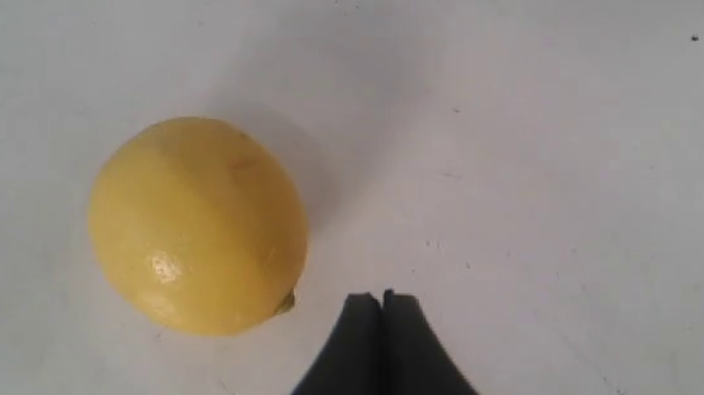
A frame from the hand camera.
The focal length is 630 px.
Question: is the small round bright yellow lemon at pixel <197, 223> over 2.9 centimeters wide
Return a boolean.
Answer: true

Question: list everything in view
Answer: lemon, pale speckled surface, dark gripper tip

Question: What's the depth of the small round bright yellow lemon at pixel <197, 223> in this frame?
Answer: around 16.1 centimeters

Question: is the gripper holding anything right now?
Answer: No, it's empty.

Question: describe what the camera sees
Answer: A yellow lemon sits on a pale, speckled surface to the left of a dark gripper tip at the bottom edge.

